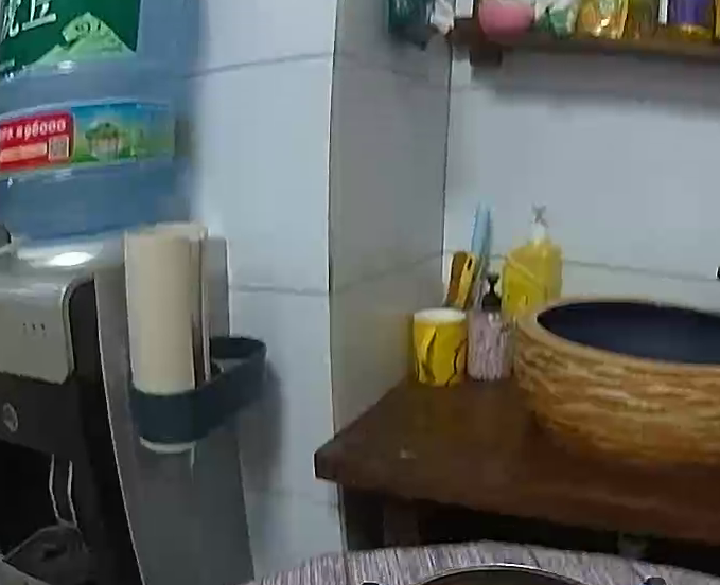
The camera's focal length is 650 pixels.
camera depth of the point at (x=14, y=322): 66cm
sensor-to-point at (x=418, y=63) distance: 98cm
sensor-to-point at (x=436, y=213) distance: 111cm
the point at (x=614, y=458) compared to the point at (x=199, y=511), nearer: the point at (x=614, y=458)
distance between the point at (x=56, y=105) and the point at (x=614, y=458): 76cm
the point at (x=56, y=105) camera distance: 67cm
